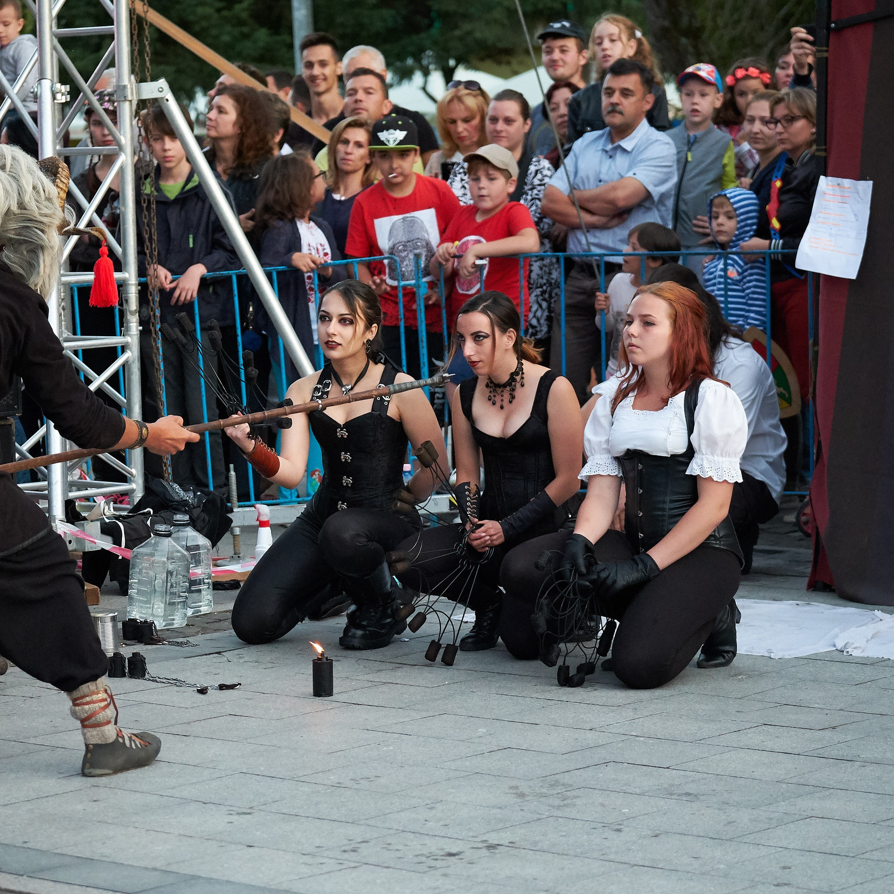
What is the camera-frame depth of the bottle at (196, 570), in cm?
871.2
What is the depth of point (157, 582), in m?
8.46
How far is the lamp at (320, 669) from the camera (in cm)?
730.9
